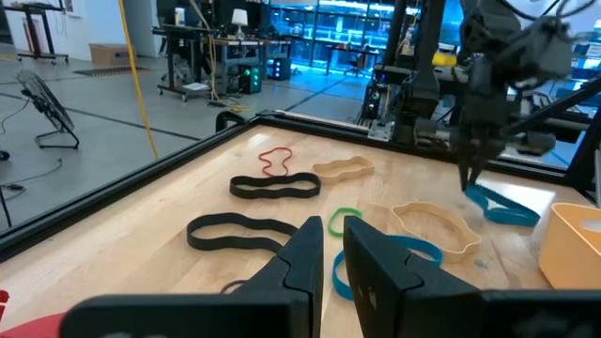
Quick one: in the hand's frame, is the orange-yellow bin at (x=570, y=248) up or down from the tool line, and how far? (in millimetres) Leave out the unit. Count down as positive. 128
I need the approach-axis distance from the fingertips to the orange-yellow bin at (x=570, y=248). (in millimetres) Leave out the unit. 175
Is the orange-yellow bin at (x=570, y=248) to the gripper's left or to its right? right
